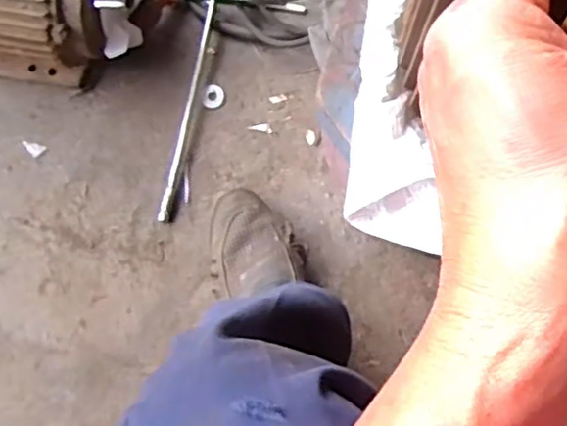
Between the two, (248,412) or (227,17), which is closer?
(248,412)

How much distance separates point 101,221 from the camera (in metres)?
0.761

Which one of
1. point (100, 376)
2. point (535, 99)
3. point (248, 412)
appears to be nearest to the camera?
point (535, 99)

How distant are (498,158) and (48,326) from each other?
2.222 feet

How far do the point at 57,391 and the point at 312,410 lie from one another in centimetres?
54.8

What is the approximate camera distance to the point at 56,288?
75.3 centimetres

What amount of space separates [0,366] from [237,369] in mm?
539

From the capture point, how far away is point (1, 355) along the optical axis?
28.79 inches

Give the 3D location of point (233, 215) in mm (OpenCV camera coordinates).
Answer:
(-54, 2, 725)

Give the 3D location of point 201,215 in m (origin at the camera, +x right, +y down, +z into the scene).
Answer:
(-0.095, 0.002, 0.770)

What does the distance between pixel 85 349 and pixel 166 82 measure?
1.042 ft

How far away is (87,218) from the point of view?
76.1cm

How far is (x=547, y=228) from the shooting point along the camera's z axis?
15.8 centimetres

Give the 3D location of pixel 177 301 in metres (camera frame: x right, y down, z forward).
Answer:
(-0.118, 0.097, 0.751)

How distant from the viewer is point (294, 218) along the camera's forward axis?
0.762m

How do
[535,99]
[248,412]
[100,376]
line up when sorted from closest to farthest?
[535,99] < [248,412] < [100,376]

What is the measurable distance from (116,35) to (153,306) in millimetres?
301

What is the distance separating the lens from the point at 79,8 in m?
0.664

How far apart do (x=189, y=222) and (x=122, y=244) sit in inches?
3.06

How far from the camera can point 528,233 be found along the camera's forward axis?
16.1 centimetres

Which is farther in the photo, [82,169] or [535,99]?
[82,169]

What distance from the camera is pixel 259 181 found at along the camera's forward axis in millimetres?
773

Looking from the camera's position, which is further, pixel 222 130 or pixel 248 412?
pixel 222 130
